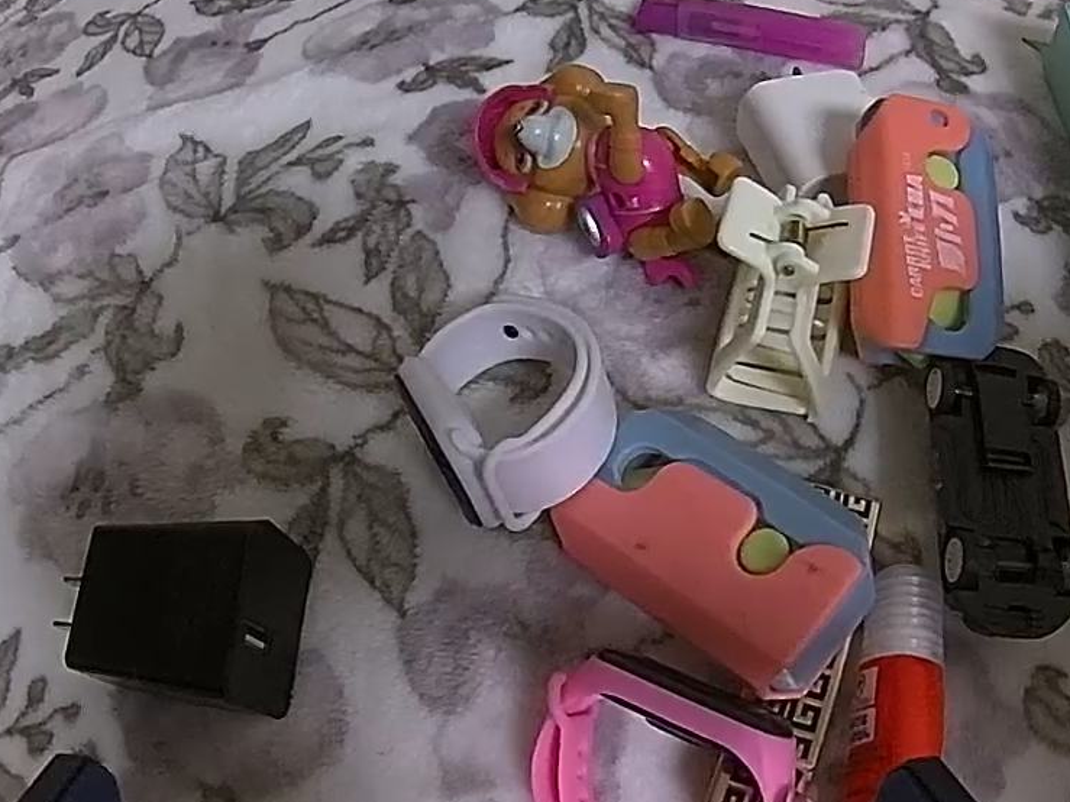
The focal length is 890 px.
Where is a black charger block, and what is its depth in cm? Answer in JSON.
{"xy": [186, 610], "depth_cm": 19.1}
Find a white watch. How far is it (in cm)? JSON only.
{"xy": [514, 478], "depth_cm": 18.9}
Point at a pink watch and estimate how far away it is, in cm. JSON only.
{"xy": [684, 707], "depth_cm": 16.6}
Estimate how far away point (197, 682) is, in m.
0.18
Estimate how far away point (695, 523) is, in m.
0.18
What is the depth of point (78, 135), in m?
0.31
